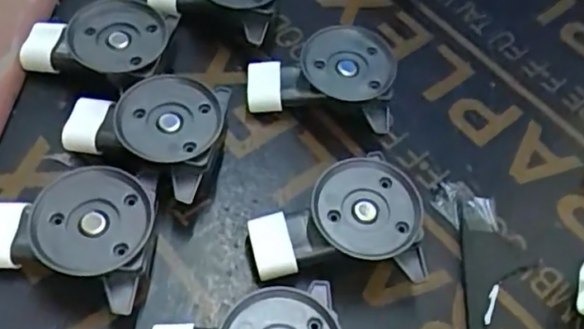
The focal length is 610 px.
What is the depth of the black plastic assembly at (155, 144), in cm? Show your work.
Edges: (71, 111), (218, 148)
Real span ~ 6.4 cm
Apparent span = sqrt((218 - 71)**2 + (148 - 111)**2) = 152 px
Distance from the camera = focal length * real span / apparent span = 610 * 6.4 / 152 = 25.7 cm
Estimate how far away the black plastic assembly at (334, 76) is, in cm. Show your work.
Edges: (247, 75), (396, 75)
Real span ~ 6.9 cm
Apparent span = 396 - 247 = 149 px
Distance from the camera = focal length * real span / apparent span = 610 * 6.9 / 149 = 28.2 cm
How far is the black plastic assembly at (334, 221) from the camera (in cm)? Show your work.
Edges: (249, 220), (423, 219)
Real span ~ 7.0 cm
Apparent span = sqrt((423 - 249)**2 + (220 - 219)**2) = 174 px
Distance from the camera = focal length * real span / apparent span = 610 * 7.0 / 174 = 24.5 cm
